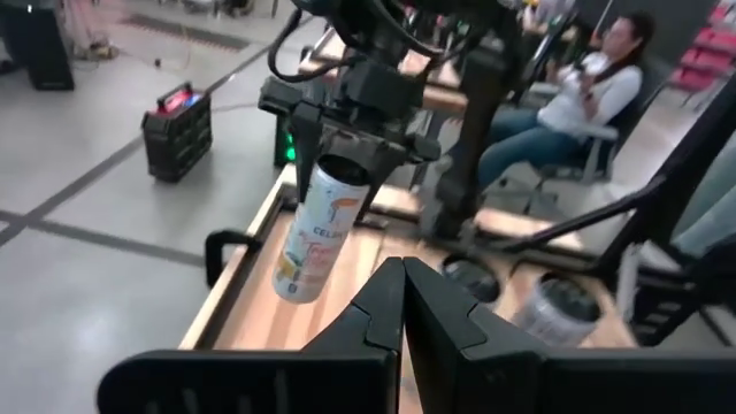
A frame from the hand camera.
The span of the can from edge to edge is 5.4 cm.
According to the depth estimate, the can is 35.3 cm from the camera.
